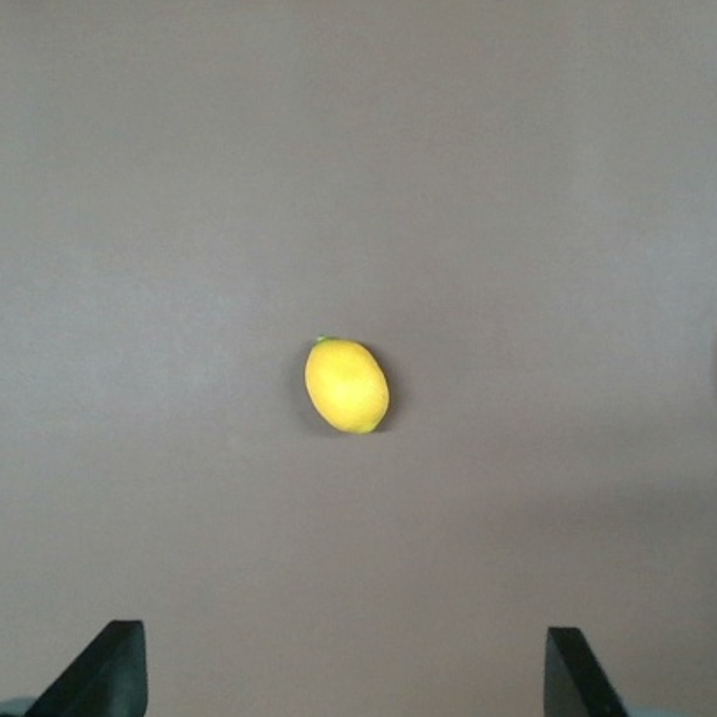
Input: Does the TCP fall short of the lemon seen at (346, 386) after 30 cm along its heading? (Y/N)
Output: Y
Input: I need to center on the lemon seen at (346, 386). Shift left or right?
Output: Left
